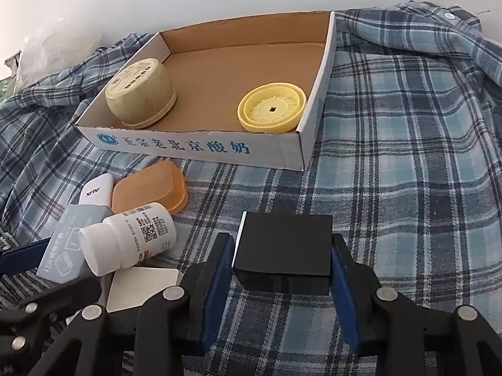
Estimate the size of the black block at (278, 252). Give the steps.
Actual size: about 3.8 cm
Edge pixels: (236, 250), (330, 255)
Size in pixels = sqrt((330 - 236)^2 + (255 - 250)^2) = 94 px
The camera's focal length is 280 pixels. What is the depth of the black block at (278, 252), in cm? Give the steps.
Depth = focal length * actual size / size in pixels = 280 * 3.8 / 94 = 11.3 cm
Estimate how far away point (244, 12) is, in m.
0.370
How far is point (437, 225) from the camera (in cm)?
14.7
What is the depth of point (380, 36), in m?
0.254
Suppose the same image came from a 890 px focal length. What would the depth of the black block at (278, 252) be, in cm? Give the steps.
Depth = focal length * actual size / size in pixels = 890 * 3.8 / 94 = 36.0 cm
